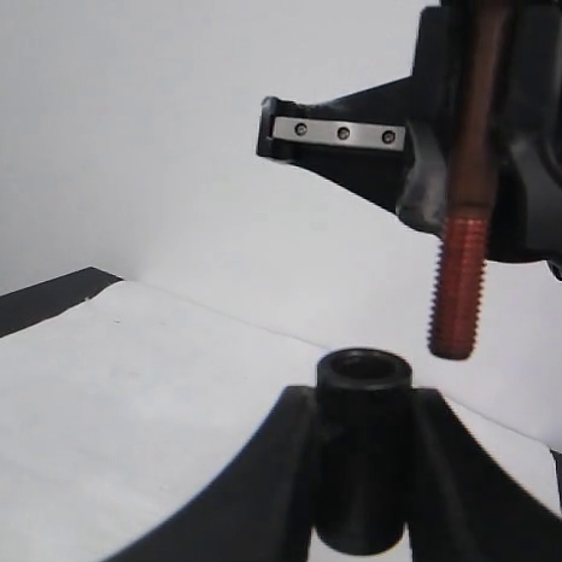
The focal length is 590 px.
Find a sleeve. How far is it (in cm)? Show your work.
Location: (362, 463)
Edge pixels: (363, 555), (365, 349)
Apparent span = √((365 - 363)² + (555 - 349)²) = 206 px
Actual span ≈ 3.6 cm
Distance from the camera = focal length · actual span / apparent span = 590 · 3.6 / 206 = 10.3 cm
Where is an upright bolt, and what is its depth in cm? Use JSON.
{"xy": [458, 277], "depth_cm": 11.0}
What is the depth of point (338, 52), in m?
0.641
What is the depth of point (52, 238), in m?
0.829
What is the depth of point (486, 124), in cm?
10.6
